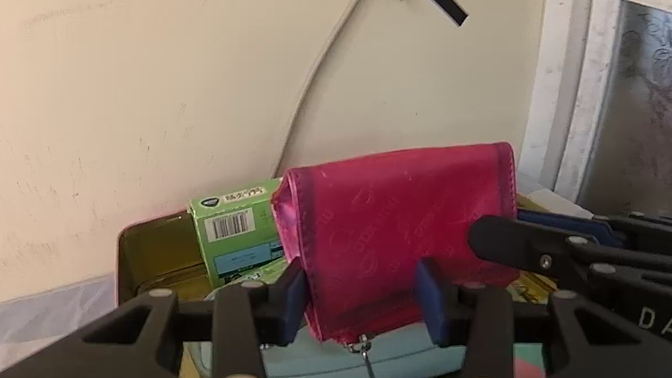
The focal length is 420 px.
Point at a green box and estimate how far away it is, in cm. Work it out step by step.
Location: (237, 235)
Opposite edges: (233, 191), (253, 267)
Size in the image = sqrt((253 - 233)**2 + (267 - 191)**2) = 79 px
True size ~ 5.8 cm
Depth = focal length * true size / size in the image = 420 * 5.8 / 79 = 30.8 cm
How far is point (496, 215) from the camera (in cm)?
16.1
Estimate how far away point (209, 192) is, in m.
0.339
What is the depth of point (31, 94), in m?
0.225
